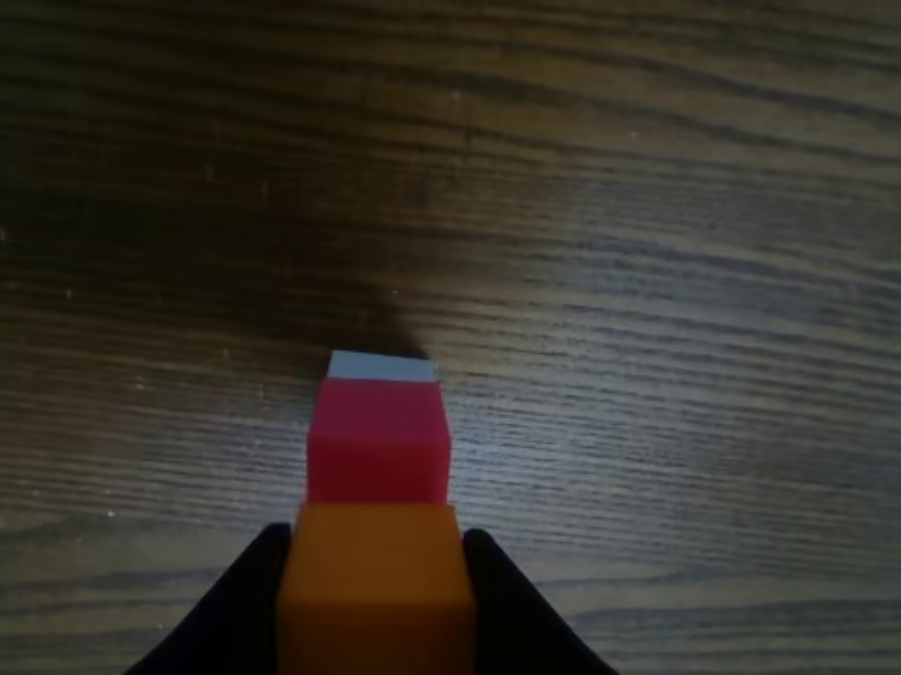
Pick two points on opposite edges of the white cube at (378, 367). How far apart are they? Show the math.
True size ≈ 2.6 cm
Edge pixels: (332, 363), (434, 373)
Size in pixels = √((434 - 332)² + (373 - 363)²) = 102 px
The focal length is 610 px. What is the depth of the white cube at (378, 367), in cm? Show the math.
Depth = focal length · true size / size in pixels = 610 · 2.6 / 102 = 15.5 cm
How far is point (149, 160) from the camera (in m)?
0.143
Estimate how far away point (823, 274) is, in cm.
15.0
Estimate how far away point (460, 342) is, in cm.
15.6
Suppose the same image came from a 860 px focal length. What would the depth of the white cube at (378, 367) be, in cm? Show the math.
Depth = focal length · true size / size in pixels = 860 · 2.6 / 102 = 21.9 cm
